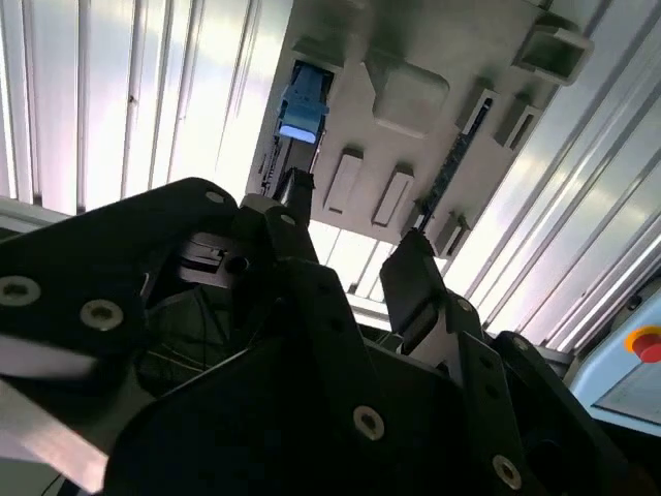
Q1. camera distance: the point at (164, 23) less than the holder plate at (413, 93)?
A1. No.

Q2. what is distance of the point at (529, 188) to the camera
I need it in m. Roughly is fine.
A2. 0.37

Q3. From the camera, how far is the point at (524, 277), in m? Roughly is fine.
A3. 0.43

Q4. Depth comparison between the point at (467, 248) and the point at (461, 83): which is farther?
A4. point at (467, 248)

Q5. What depth would a depth sensor at the camera report for the point at (358, 159), in m? Roughly is fine.
A5. 0.34

Q6. Give the depth of the point at (355, 62) relative to the camera. I need it in m. Roughly is fine.
A6. 0.31

Q7. Tell me the distance between the point at (461, 83) and the holder plate at (413, 93). I need it in m. Roughly is fine.
A7. 0.15

